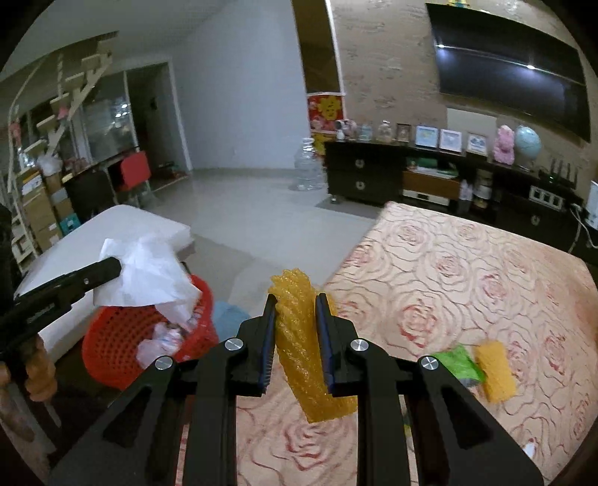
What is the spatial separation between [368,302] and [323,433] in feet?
0.625

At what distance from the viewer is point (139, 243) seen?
0.171 metres

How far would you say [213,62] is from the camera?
78.83 inches

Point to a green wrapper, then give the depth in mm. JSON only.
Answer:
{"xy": [458, 363], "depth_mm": 183}

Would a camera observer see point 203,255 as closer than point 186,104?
Yes

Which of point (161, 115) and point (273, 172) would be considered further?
point (161, 115)

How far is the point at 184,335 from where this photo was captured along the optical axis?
0.310 meters

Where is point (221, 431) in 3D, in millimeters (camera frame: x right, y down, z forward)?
(-19, 46, 41)

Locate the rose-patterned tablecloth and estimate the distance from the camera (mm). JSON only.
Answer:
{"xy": [467, 280], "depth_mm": 304}

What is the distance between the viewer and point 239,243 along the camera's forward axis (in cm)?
130.6

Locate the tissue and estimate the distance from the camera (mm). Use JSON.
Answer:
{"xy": [150, 277], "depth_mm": 158}

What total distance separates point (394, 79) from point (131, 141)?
3412 millimetres

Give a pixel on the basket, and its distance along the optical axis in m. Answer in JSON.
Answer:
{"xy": [112, 348], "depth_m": 0.244}

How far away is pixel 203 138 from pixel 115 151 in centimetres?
139.1

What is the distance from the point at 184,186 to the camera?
276.4cm

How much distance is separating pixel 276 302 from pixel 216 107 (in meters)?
3.031

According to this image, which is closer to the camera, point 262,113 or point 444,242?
point 444,242

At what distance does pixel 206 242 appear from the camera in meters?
1.377

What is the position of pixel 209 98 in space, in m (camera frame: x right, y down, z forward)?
(-1.102, -1.885, 2.342)

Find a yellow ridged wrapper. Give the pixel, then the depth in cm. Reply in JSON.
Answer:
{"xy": [299, 337], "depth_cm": 10.2}

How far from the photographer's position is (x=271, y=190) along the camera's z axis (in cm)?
199.7

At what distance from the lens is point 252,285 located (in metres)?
0.986

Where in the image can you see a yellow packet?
(495, 370)
